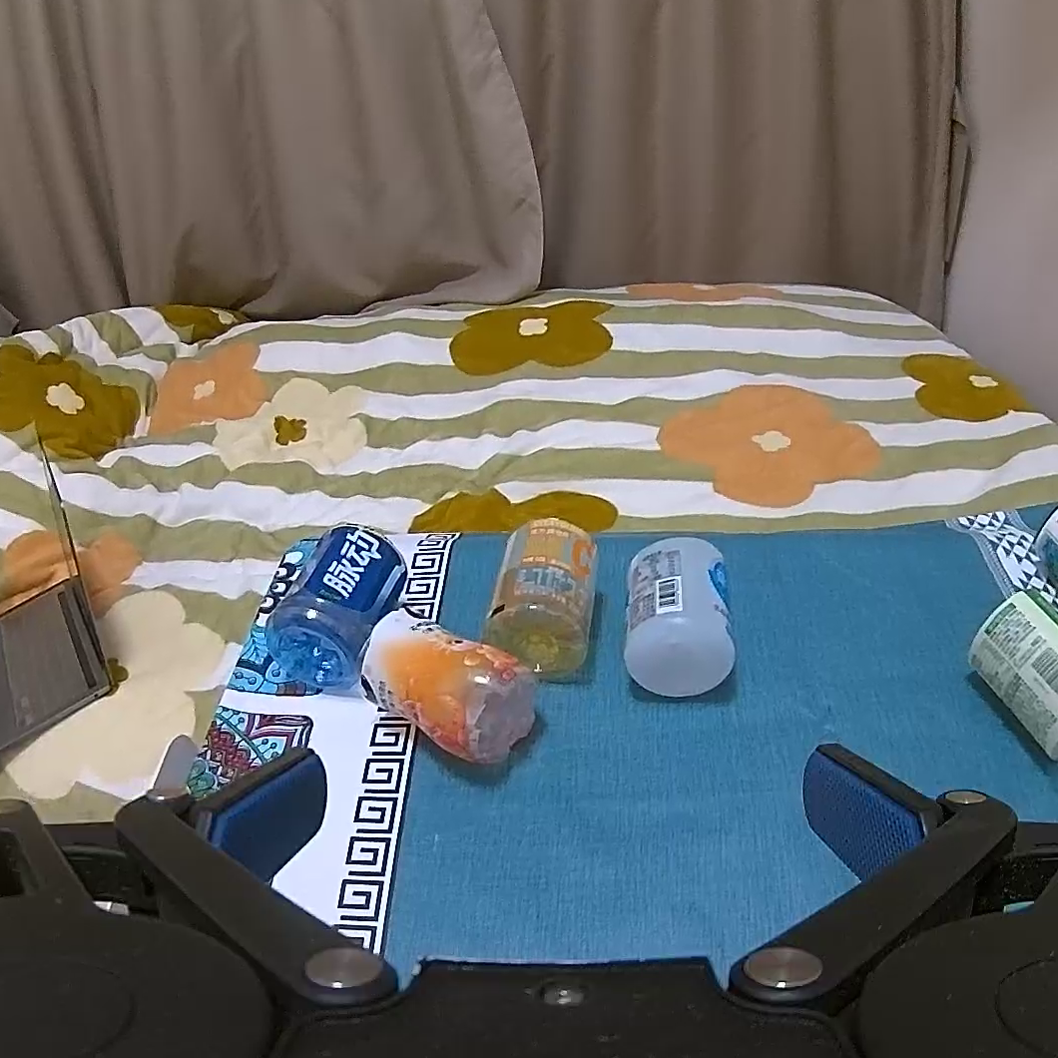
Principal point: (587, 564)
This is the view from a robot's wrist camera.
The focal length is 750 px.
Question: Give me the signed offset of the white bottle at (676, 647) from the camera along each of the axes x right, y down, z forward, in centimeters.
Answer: (5.8, 3.3, 38.2)

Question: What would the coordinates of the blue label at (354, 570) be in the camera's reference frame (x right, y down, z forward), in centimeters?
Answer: (-12.2, -0.8, 42.1)

